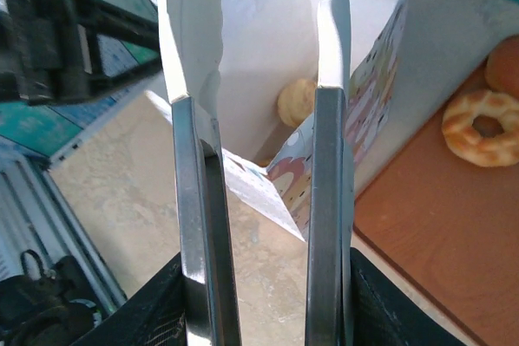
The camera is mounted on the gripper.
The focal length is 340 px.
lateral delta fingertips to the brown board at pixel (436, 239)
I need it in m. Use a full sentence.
The side-to-side move that centers the gripper on the brown board at pixel (436, 239) is 0.20 m to the right.
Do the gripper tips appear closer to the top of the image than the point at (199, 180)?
No.
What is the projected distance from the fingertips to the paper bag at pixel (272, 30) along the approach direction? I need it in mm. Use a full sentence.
The remaining forward travel before the fingers are even with the paper bag at pixel (272, 30) is 284 mm.
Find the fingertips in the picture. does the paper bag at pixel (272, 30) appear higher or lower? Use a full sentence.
In the picture, the paper bag at pixel (272, 30) appears higher than the fingertips.
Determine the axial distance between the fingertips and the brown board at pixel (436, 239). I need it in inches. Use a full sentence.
The along-axis distance from the fingertips to the brown board at pixel (436, 239) works out to 9 in.
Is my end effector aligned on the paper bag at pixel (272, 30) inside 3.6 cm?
yes
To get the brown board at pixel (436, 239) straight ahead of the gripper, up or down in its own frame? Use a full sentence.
For pointing at the brown board at pixel (436, 239), the required vertical shift in the tool frame is down.
